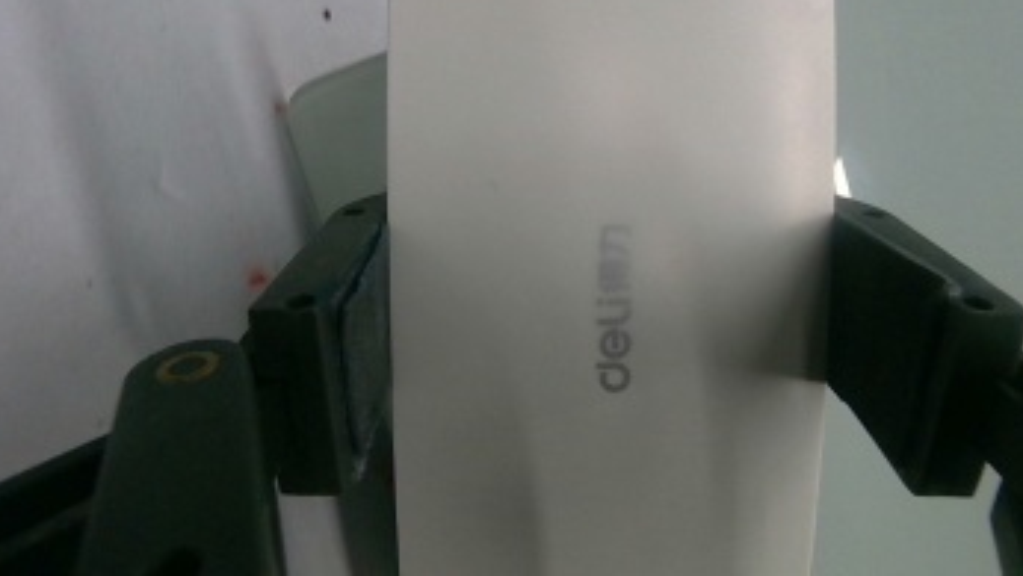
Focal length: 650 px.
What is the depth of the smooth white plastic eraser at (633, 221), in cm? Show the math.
Real size ≈ 5.9 cm
Edge pixels: (391, 221), (829, 221)
Apparent size = 829 - 391 = 438 px
Distance from the camera = focal length * real size / apparent size = 650 * 5.9 / 438 = 8.8 cm
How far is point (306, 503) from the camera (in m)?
0.103
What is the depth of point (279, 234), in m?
0.112
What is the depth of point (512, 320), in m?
0.085
